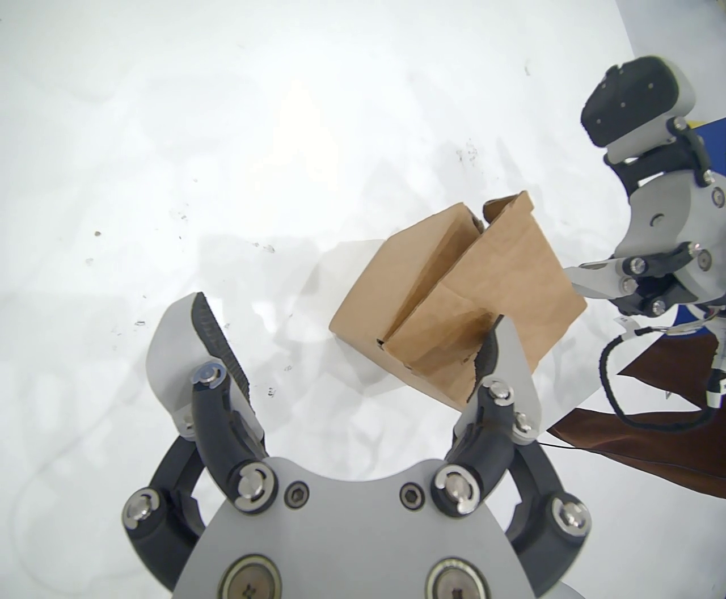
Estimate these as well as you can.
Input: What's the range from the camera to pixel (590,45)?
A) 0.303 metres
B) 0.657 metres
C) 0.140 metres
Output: A)
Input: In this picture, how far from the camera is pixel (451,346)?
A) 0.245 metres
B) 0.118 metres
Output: B)
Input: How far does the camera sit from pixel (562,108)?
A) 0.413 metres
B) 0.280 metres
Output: B)
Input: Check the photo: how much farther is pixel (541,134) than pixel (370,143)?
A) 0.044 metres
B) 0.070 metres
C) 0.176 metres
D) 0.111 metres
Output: B)
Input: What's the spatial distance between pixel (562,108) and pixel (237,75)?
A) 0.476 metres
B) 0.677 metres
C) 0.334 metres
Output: C)
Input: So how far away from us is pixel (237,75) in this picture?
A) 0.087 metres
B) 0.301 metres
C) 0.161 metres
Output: C)
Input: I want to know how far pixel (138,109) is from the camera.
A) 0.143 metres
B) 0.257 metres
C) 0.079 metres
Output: A)
